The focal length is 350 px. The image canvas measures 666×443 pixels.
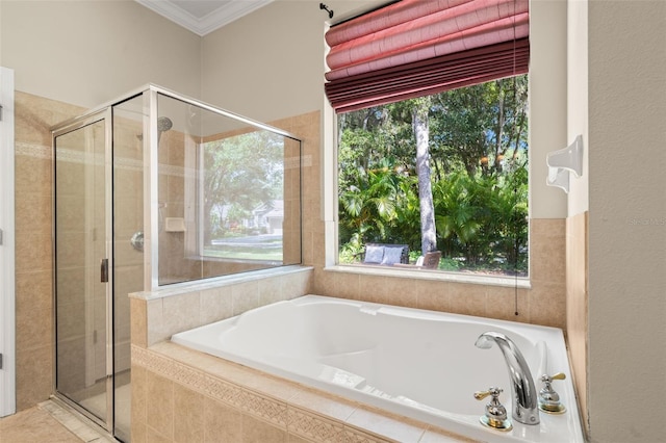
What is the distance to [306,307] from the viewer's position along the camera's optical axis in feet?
7.30

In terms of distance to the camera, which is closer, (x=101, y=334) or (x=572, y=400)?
(x=572, y=400)

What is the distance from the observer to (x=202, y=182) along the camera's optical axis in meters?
2.10

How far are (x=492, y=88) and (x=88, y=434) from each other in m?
3.01

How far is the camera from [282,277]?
7.59ft

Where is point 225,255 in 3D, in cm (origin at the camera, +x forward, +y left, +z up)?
(221, 68, -21)

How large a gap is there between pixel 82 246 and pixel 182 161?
2.78 ft

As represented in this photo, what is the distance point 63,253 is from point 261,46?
2087mm

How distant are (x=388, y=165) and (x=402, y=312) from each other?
3.45 feet

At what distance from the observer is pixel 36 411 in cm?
210

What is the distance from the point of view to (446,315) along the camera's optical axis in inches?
77.0

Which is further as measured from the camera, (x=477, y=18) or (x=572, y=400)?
(x=477, y=18)

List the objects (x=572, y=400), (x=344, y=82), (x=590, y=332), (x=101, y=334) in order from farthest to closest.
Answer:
(x=344, y=82), (x=101, y=334), (x=572, y=400), (x=590, y=332)

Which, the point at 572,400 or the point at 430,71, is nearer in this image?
the point at 572,400

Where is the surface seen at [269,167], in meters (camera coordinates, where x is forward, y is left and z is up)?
(2.50, 0.45, 0.38)

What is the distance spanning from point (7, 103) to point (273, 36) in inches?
70.6

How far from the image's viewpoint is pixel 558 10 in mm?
1806

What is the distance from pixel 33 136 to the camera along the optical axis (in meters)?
2.17

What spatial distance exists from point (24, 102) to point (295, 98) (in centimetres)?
169

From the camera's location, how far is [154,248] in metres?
1.68

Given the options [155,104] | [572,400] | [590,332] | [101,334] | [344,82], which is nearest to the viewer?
[590,332]

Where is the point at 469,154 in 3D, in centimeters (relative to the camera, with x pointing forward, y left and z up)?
(225, -87, 43)

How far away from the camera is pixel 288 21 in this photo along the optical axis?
8.93ft
